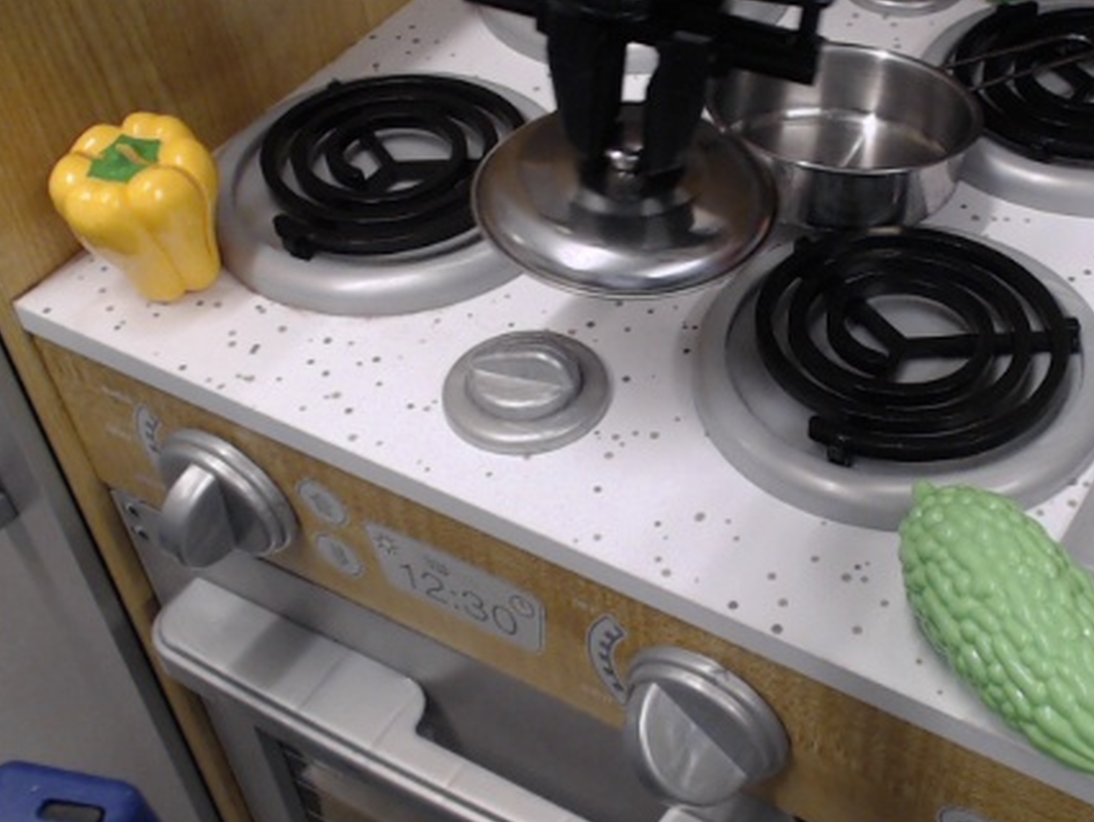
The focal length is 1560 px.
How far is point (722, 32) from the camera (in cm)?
42.9
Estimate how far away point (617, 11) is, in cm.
43.1
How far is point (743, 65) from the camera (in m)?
0.433
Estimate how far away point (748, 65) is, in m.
0.432
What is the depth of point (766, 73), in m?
0.432
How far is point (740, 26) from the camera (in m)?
0.431
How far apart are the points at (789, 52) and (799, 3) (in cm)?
1.7
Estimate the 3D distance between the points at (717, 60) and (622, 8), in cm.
3.0
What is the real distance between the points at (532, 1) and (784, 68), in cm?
7.3
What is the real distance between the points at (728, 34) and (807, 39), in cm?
2.2
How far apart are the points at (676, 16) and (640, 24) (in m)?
0.010
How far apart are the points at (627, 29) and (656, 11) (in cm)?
1.0
